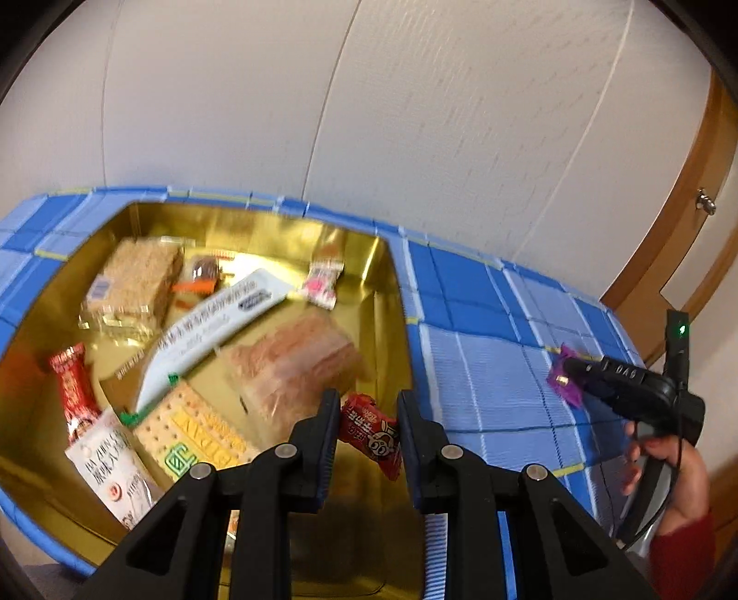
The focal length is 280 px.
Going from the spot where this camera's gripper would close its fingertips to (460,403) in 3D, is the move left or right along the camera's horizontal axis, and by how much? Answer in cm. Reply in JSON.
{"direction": "right", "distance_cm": 7.5}

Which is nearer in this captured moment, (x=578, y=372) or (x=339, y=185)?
(x=578, y=372)

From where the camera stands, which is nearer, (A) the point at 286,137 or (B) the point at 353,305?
(B) the point at 353,305

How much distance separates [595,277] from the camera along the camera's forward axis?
0.52 meters

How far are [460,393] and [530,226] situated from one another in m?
0.39

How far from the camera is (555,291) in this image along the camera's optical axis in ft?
1.36

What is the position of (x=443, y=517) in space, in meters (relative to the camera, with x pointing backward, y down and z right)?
(-0.143, 0.125, 0.049)

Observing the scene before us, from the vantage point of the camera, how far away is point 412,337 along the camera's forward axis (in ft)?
0.81

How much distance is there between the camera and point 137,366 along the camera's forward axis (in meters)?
0.14

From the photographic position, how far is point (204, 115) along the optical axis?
27.1 centimetres

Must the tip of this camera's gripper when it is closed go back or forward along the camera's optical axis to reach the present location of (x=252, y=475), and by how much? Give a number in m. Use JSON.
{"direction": "back", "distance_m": 0.066}

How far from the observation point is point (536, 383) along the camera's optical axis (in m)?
0.25

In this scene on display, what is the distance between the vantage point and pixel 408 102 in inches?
11.50

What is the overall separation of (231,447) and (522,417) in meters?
0.23

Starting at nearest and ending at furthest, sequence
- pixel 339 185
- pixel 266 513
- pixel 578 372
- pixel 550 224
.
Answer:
pixel 266 513 < pixel 578 372 < pixel 339 185 < pixel 550 224

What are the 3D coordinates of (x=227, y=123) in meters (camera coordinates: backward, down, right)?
(-0.289, -0.277, -0.194)

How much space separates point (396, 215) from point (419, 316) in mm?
220

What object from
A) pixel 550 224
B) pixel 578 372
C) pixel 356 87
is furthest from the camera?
pixel 550 224

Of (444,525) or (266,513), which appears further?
(444,525)

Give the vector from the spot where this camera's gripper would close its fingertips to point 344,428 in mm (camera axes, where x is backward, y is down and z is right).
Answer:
(20, 9, -8)

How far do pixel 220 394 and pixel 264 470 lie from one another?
12.1 centimetres

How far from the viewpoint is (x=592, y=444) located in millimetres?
205

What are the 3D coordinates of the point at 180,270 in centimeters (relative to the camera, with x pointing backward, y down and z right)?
(-20.9, -4.5, -16.5)

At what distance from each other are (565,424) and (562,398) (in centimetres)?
3.4

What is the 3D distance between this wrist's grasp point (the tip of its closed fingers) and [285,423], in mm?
52

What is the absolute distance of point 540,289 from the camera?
0.40m

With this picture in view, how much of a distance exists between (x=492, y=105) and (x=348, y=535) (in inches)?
19.52
